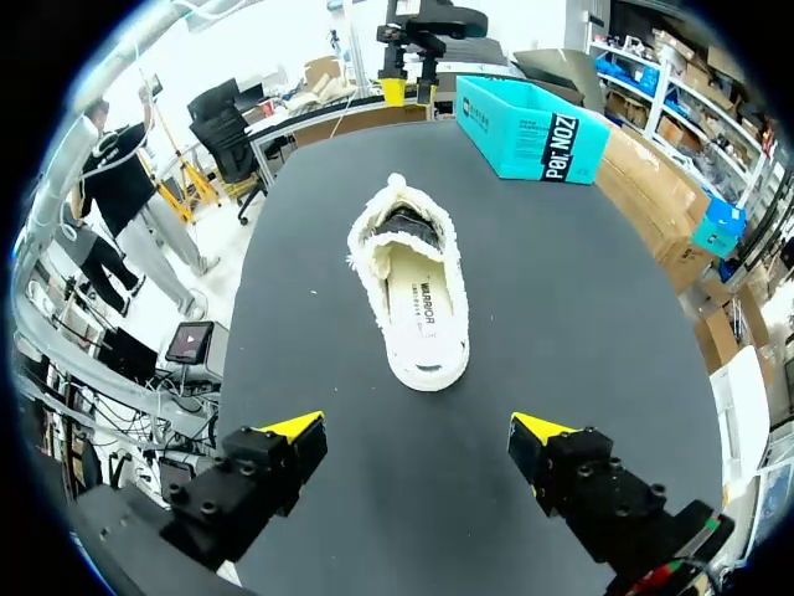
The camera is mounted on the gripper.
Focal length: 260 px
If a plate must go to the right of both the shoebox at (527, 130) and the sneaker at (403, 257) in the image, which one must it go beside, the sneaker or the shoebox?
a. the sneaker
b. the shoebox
b
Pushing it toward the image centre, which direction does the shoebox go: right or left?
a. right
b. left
b
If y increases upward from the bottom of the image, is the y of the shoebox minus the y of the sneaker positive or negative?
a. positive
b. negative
a
